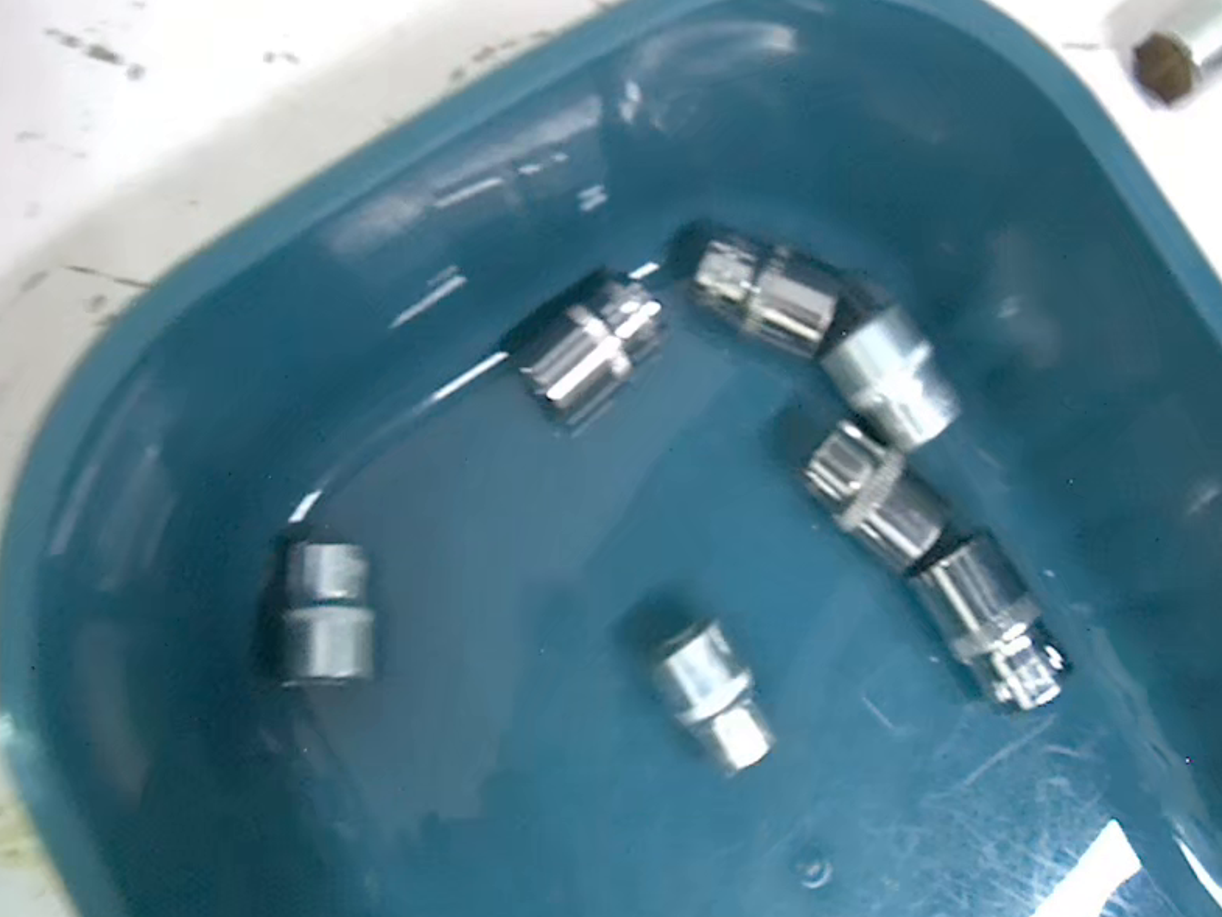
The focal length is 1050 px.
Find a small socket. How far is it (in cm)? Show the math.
Location: (864, 481)
Endpoints: (819, 447), (937, 544)
Apparent size = sqrt((937 - 819)^2 + (544 - 447)^2) = 153 px
Actual size: about 2.7 cm
Depth = focal length * actual size / apparent size = 1050 * 2.7 / 153 = 18.5 cm
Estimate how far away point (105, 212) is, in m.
0.20
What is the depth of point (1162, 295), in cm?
14.9
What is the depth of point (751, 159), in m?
0.19
